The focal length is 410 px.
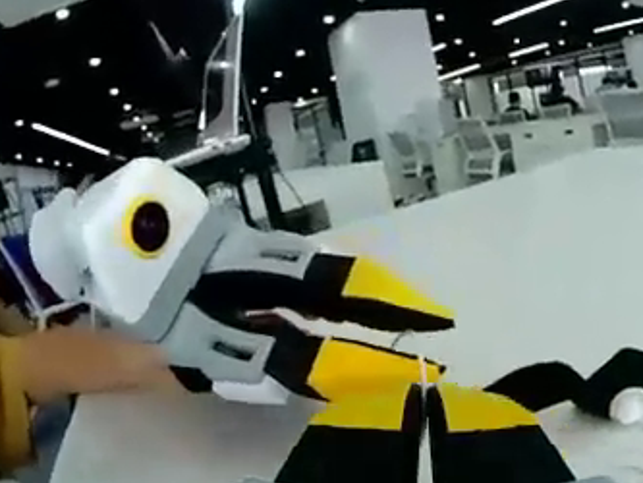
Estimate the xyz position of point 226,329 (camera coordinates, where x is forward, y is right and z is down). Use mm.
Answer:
(187, -46, 41)

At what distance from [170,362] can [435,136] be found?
424.8 cm

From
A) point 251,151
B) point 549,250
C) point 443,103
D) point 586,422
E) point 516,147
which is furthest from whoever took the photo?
point 443,103

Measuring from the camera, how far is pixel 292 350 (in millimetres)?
170

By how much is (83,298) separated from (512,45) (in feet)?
18.538

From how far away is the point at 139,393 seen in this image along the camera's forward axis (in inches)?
10.99

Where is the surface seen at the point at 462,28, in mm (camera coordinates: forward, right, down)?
(4745, 1788, -2903)

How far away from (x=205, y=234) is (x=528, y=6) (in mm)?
5654

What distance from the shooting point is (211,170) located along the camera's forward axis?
2.496 ft

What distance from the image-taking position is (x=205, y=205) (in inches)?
8.10

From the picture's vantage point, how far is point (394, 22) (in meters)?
4.594

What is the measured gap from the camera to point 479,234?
44.9cm

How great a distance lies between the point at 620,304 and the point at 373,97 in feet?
15.599

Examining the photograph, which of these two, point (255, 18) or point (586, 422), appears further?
point (255, 18)

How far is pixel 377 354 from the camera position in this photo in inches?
6.11

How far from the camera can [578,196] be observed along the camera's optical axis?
0.494 m

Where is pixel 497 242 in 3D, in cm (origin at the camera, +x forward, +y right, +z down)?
(40.8, 18.6, 0.3)

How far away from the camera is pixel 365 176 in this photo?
7.124 ft

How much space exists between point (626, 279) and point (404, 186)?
4.446 meters

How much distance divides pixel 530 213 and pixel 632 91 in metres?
2.045

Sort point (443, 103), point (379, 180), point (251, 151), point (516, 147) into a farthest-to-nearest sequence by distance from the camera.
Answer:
1. point (443, 103)
2. point (516, 147)
3. point (379, 180)
4. point (251, 151)

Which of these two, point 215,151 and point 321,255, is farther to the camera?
point 215,151

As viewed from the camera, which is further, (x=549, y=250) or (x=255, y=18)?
(x=255, y=18)
